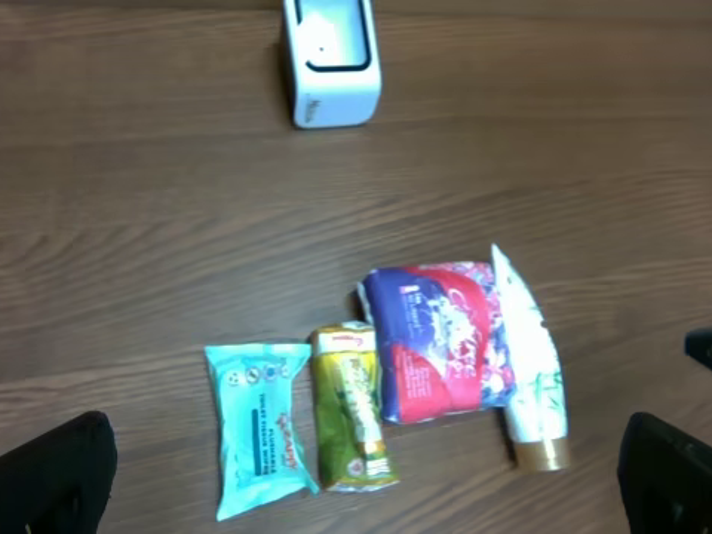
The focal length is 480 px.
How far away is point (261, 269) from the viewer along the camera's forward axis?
17.98 inches

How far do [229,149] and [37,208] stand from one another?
179mm

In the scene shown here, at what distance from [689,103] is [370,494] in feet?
2.35

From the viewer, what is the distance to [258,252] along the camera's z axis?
46.1cm

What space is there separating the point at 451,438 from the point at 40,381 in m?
0.35

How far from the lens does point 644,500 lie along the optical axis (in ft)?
0.28

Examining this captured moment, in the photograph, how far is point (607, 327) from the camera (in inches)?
21.08

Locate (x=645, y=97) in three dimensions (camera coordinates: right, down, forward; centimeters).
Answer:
(41.8, -24.5, 68.6)

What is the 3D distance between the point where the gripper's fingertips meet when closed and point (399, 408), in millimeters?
311

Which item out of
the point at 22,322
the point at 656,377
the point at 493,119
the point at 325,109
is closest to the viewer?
the point at 22,322

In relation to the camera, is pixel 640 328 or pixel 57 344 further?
pixel 640 328

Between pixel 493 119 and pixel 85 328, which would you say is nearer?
pixel 85 328

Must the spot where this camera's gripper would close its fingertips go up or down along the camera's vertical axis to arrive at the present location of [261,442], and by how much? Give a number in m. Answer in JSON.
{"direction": "down", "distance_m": 0.104}

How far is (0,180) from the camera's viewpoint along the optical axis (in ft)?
1.39

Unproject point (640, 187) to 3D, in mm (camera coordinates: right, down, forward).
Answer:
(371, -104, 622)

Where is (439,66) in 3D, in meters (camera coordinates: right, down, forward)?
(0.105, -0.252, 0.601)

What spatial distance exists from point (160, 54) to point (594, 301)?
54.5cm

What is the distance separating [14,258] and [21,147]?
10.8 cm

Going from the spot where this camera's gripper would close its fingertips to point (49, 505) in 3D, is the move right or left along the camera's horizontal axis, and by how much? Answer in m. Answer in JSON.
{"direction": "left", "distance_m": 0.048}

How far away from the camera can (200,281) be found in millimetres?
438

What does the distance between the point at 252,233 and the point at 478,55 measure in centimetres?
38.9

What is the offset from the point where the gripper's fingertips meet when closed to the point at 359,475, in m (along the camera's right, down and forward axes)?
(0.003, 0.127, 0.277)

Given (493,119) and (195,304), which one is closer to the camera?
(195,304)

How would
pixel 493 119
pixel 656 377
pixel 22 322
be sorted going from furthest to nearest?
1. pixel 493 119
2. pixel 656 377
3. pixel 22 322

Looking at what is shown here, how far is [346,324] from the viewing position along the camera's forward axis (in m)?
0.42

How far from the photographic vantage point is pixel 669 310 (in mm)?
567

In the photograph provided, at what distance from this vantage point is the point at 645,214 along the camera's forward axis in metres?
0.61
